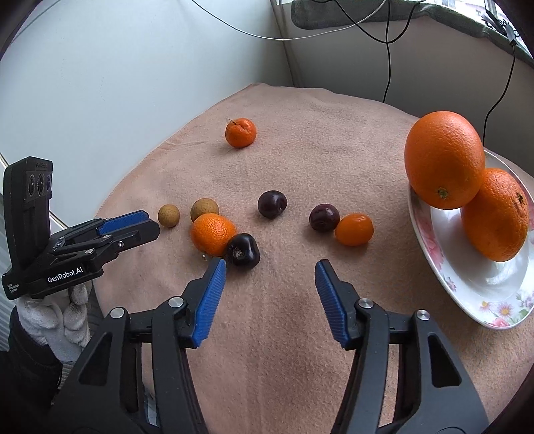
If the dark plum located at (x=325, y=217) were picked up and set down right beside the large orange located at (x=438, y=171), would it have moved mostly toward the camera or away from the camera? toward the camera
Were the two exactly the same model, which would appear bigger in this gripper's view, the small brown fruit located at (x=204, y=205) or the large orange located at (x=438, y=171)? the large orange
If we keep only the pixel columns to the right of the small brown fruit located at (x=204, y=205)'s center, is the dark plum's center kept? yes
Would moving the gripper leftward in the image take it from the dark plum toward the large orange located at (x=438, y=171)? no
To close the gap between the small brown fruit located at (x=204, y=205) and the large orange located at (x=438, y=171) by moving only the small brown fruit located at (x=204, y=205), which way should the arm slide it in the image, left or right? right
